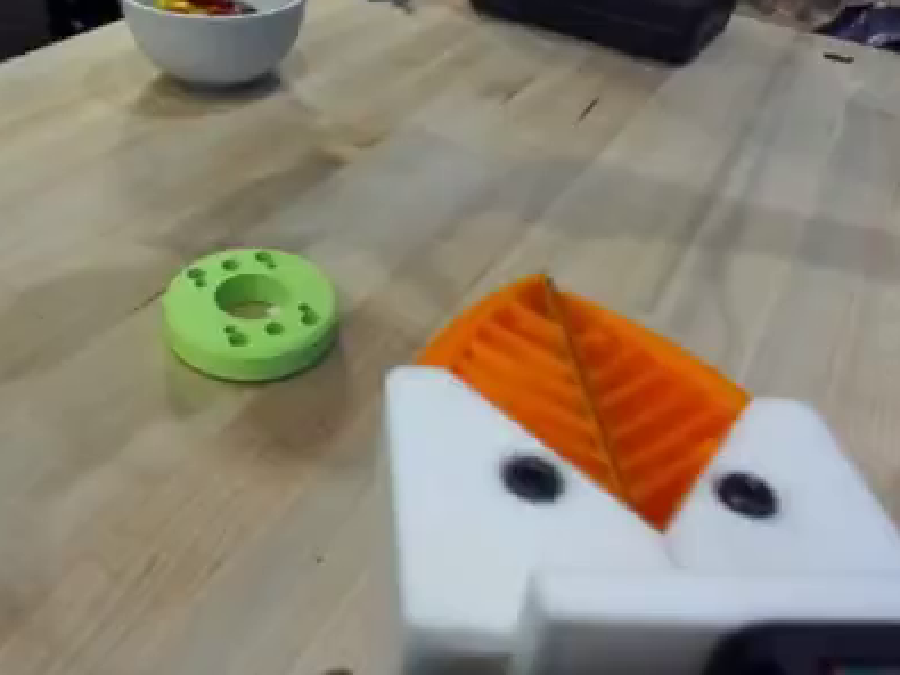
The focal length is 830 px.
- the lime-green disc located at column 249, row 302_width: 8.5 centimetres
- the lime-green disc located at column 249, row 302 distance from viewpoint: 44.2 centimetres
